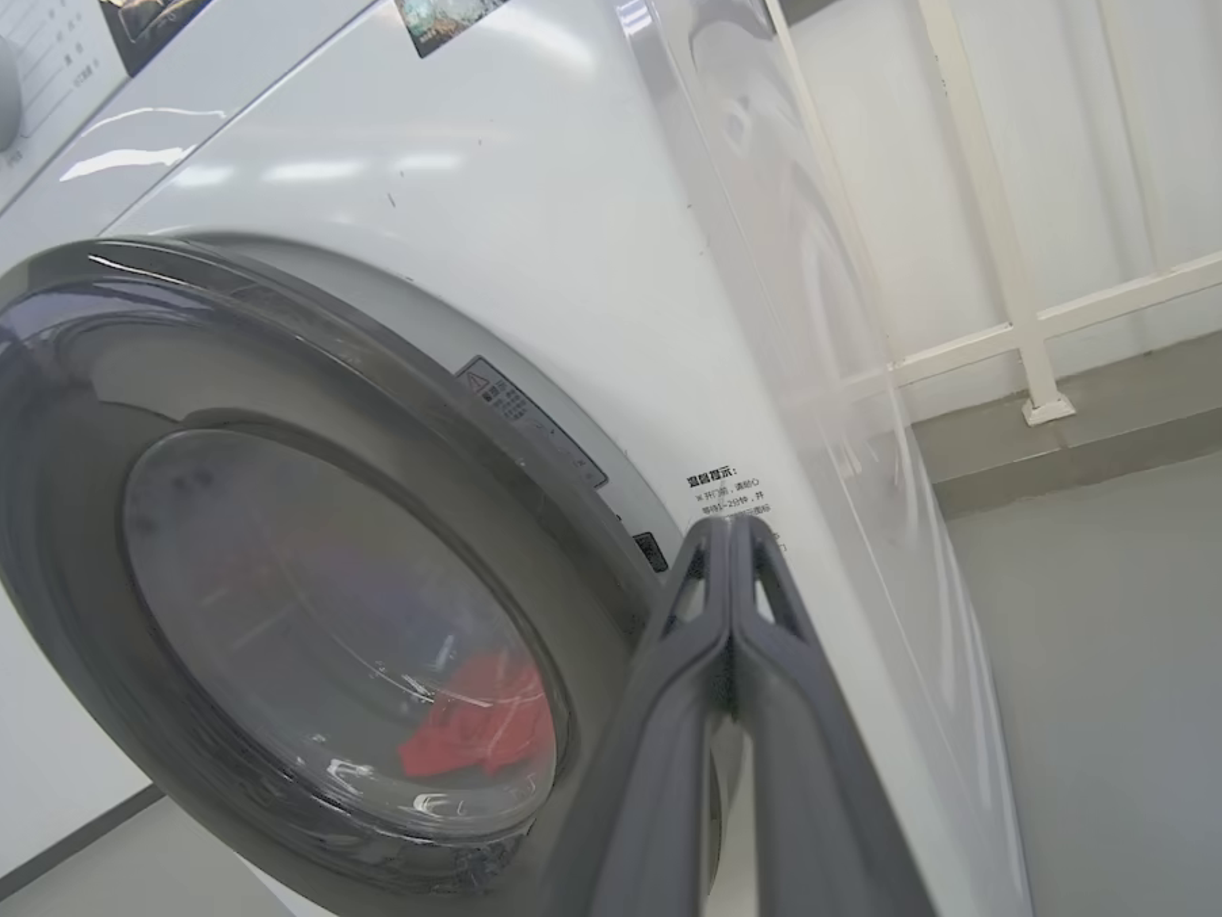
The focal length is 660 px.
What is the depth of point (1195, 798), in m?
0.56
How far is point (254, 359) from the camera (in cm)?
24.1
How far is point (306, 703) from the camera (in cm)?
48.5
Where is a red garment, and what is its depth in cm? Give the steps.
Location: (489, 718)
Edges: (455, 671), (487, 774)
Apparent size = sqrt((487 - 455)^2 + (774 - 671)^2) = 108 px
Actual size: about 8.3 cm
Distance = focal length * actual size / apparent size = 660 * 8.3 / 108 = 50.7 cm
